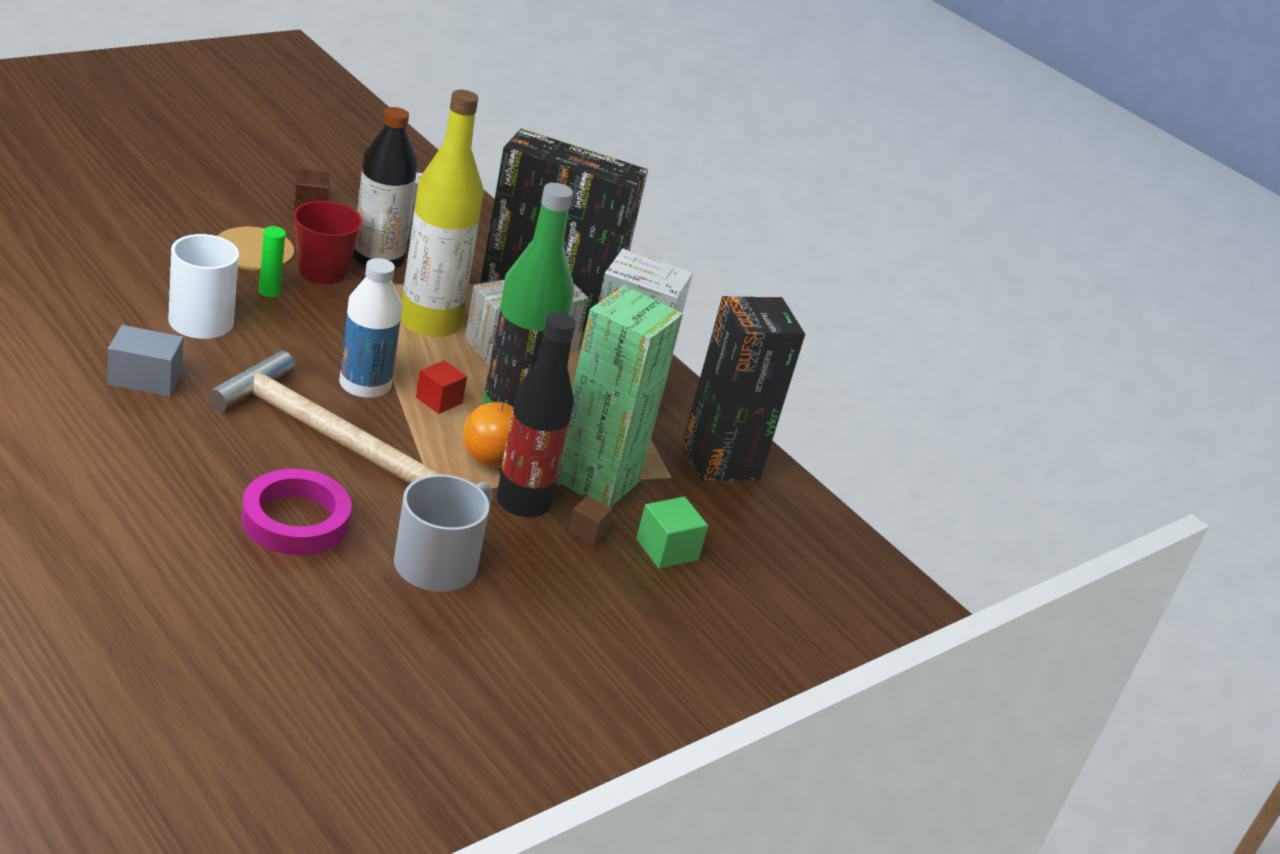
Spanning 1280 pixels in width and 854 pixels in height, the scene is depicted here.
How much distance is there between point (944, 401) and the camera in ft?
11.651

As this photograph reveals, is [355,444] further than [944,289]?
No

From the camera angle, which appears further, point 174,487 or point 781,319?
point 781,319

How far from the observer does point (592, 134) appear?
4.253 metres

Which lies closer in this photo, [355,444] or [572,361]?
[355,444]

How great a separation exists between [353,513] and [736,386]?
431 millimetres

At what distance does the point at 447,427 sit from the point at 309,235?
0.323 meters

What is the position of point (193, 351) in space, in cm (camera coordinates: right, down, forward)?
(-50.6, -8.6, 186.3)

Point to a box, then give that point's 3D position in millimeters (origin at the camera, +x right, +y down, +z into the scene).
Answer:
[617, 394], at (-23, -34, 1706)

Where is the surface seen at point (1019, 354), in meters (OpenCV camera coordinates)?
(0.873, -0.167, 3.781)

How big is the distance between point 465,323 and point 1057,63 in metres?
3.783

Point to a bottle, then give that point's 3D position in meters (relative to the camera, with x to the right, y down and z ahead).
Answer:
(444, 229), at (-0.226, -0.228, 1.897)

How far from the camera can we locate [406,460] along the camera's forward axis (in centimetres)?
174.0

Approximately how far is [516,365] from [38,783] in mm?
674

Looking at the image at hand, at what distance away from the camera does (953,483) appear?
330.7cm

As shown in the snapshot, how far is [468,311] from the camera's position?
204.5 centimetres

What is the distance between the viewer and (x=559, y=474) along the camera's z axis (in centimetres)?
179.6

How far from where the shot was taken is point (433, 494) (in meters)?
1.653

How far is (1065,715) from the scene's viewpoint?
1.579 m
